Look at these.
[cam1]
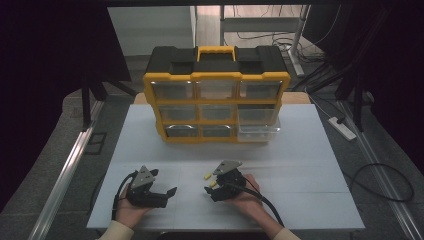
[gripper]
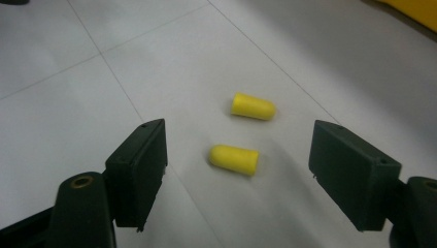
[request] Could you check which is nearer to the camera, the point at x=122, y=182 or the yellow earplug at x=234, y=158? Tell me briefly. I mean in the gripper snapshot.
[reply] The point at x=122, y=182 is nearer.
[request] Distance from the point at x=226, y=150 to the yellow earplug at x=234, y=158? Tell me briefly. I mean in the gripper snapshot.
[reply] Approximately 0.6 centimeters.
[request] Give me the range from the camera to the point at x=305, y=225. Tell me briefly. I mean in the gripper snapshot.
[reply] Approximately 10.8 centimeters.
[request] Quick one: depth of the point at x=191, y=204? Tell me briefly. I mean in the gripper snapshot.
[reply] The point at x=191, y=204 sits about 11.2 centimeters away.
